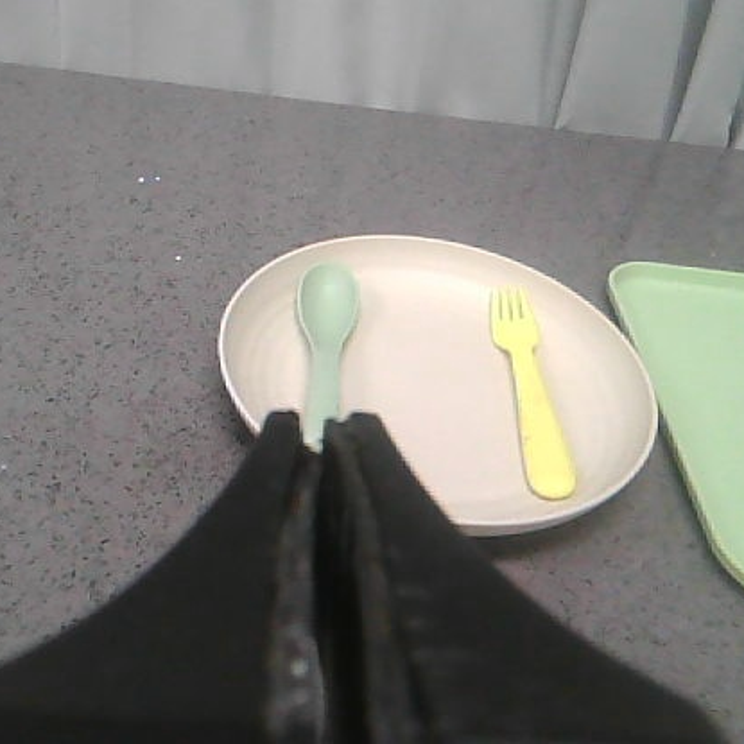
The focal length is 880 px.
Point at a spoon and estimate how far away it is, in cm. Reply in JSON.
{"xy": [327, 291], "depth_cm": 50.3}
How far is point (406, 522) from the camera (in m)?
0.09
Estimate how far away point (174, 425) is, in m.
0.43
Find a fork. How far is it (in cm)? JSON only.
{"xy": [551, 474], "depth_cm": 41.7}
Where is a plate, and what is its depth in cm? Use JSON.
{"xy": [423, 366], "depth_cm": 48.7}
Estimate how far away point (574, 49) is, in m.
0.76
